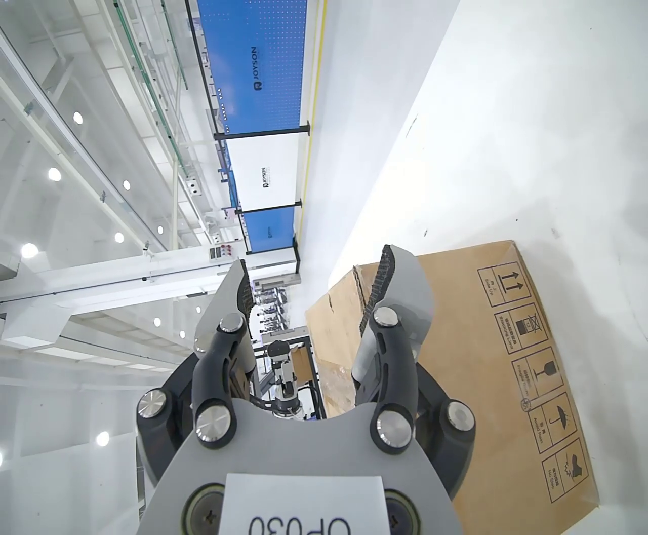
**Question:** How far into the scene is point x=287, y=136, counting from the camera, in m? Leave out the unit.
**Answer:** 3.10

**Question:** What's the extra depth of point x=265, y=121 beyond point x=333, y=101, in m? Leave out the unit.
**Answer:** 0.61

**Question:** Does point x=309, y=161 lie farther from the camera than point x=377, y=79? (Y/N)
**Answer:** Y

